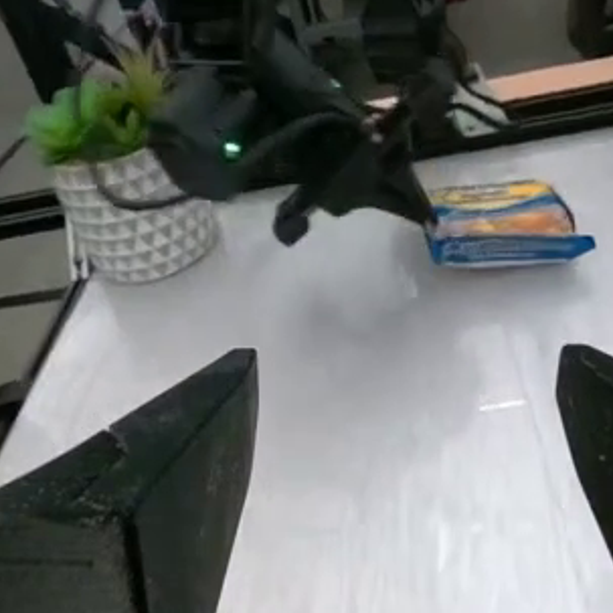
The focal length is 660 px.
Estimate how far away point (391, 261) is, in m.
0.560
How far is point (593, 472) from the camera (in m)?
0.093
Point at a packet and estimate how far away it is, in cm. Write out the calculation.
Position in the image: (506, 223)
Edge pixels: (428, 230), (573, 218)
Size in the image = sqrt((573 - 428)^2 + (230 - 218)^2) = 145 px
Real size ≈ 11.1 cm
Depth = focal length * real size / size in the image = 660 * 11.1 / 145 = 50.5 cm
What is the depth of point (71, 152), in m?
0.549
